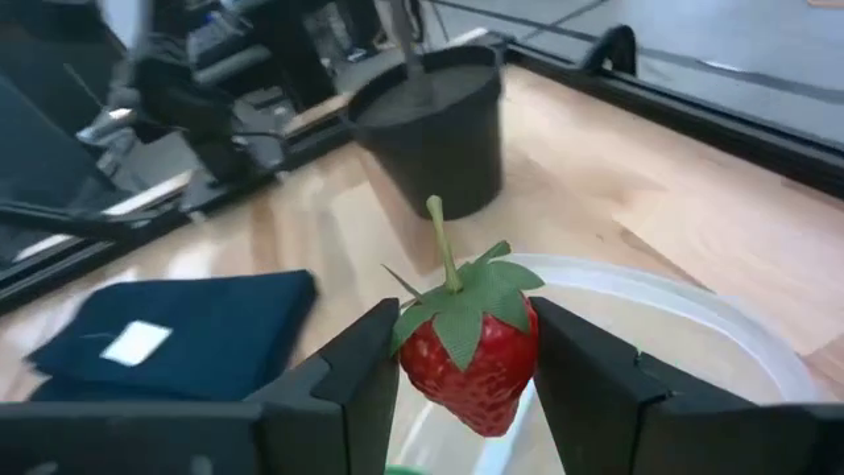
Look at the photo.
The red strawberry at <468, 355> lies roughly 2.3 cm from the fingertips.
